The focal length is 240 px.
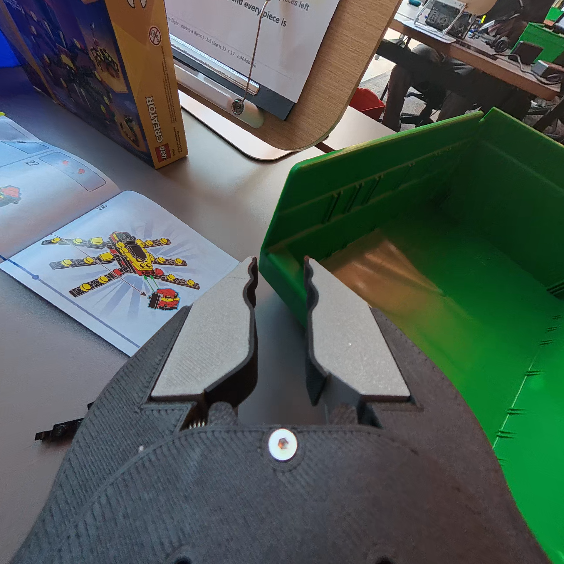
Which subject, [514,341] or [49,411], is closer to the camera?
[49,411]

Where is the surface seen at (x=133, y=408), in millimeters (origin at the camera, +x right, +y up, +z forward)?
(-38, -32, 60)

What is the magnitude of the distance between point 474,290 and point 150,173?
0.350m

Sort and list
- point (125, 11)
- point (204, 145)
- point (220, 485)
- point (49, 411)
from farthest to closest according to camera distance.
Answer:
point (204, 145), point (125, 11), point (49, 411), point (220, 485)

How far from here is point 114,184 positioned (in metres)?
0.213

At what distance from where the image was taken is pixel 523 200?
0.253 meters

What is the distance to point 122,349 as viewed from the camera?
0.150m

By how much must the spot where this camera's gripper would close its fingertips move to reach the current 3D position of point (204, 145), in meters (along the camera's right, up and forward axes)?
(-0.091, 0.149, 0.129)

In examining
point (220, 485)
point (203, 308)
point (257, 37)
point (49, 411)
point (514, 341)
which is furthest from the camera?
point (514, 341)

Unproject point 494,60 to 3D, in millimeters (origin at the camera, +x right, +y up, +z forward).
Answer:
(900, 938, 1001)

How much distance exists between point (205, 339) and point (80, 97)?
0.302 meters

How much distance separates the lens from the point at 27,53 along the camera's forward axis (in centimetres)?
23.2

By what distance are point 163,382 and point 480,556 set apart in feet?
0.236

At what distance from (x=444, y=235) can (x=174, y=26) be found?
13.60 inches

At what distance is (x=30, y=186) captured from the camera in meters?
0.183

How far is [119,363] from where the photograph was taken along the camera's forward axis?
14.7cm

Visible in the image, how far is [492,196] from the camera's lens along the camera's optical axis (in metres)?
0.269

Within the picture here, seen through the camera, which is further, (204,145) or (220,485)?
(204,145)

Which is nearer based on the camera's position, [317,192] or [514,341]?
[317,192]

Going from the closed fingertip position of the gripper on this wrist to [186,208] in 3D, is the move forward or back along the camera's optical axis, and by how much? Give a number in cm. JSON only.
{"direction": "forward", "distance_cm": 7.1}

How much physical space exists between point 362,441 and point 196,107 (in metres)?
0.401

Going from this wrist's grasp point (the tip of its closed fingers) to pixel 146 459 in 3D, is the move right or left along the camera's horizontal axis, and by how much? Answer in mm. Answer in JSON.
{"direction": "left", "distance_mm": 27}

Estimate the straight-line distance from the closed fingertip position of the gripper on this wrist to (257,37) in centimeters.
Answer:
18.0

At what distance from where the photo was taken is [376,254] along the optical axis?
9.48 inches

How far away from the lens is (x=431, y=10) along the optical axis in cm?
105.8

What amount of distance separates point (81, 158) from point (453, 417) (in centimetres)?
33.1

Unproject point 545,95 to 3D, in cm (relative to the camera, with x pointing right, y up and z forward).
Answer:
(103.2, 72.9, 92.6)
